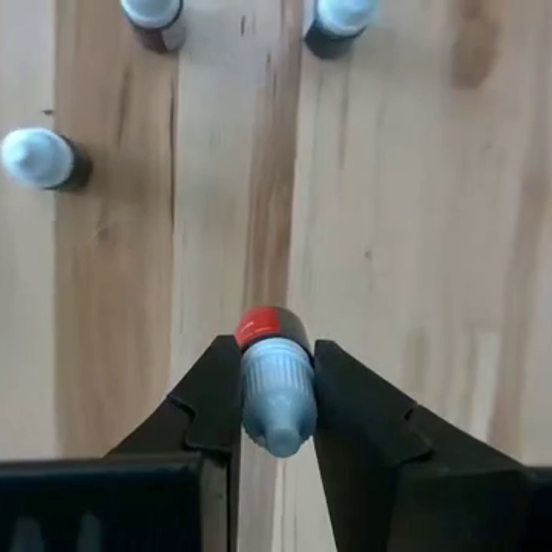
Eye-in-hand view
(1) Numbering them 1 and 2 from the right in this photo, which gets number 1, the small bottle at pixel [160, 37] or the white cap at pixel [34, 151]?
Solution: the small bottle
(2) If the small bottle at pixel [160, 37] started tipping sideways toward the white cap at pixel [34, 151], which side of the small bottle at pixel [160, 37], right or left as the camera sees it, would need a brace?
Solution: left
(3) If the image is read out row by row starting from the top, is the small bottle at pixel [160, 37] reached after the white cap at pixel [34, 151]?
Solution: no
